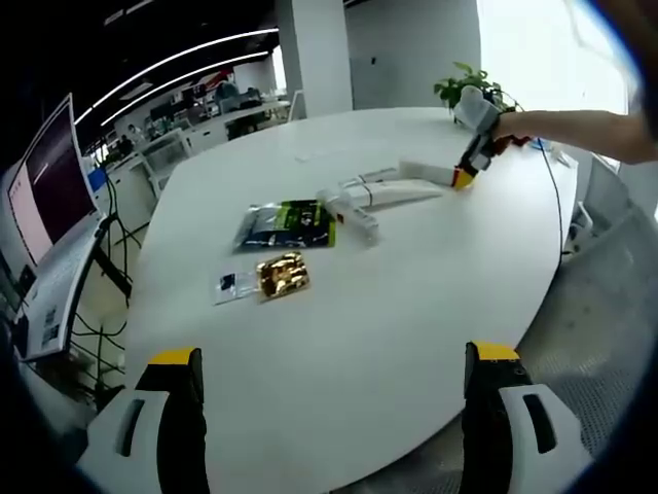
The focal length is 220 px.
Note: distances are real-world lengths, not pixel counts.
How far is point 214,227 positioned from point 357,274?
0.278 m

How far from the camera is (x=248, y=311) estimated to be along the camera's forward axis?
233 mm

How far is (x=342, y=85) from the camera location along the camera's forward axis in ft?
7.886

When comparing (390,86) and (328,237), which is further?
(390,86)

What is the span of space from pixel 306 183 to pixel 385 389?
0.394 metres

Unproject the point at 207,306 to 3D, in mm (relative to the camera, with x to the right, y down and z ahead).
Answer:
(-162, 76, 240)

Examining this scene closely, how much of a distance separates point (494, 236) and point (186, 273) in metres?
0.492

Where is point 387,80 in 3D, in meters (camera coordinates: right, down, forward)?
(0.804, -2.467, 2.471)

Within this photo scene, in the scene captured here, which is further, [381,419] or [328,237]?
[328,237]

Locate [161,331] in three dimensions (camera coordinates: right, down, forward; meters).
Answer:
(-0.231, 0.115, 0.209)

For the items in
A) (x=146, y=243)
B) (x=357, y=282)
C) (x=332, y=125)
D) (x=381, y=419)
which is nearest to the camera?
(x=381, y=419)

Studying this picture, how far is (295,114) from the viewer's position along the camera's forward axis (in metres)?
1.714

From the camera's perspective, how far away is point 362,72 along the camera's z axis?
105.81 inches

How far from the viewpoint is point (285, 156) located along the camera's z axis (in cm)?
58.1

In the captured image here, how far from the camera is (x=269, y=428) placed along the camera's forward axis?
13.7 centimetres

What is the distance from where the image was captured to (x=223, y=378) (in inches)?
6.79

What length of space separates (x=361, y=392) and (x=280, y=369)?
0.261ft

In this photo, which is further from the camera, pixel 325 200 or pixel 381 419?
pixel 325 200

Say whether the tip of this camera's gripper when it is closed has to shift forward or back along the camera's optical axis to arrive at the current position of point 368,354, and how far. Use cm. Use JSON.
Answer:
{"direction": "forward", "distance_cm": 6.3}

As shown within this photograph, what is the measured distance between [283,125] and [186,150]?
1056 mm

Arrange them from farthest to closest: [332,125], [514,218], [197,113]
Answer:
[197,113] → [332,125] → [514,218]

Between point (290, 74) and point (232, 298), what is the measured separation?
3171 mm

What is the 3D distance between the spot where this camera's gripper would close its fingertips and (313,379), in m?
0.088

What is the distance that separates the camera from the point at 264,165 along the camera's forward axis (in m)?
0.559

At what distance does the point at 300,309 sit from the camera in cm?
23.1

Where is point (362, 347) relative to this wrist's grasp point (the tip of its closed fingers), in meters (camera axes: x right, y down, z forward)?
(0.031, 0.047, 0.069)

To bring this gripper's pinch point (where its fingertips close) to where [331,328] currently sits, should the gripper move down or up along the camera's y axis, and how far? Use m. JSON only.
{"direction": "down", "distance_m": 0.033}
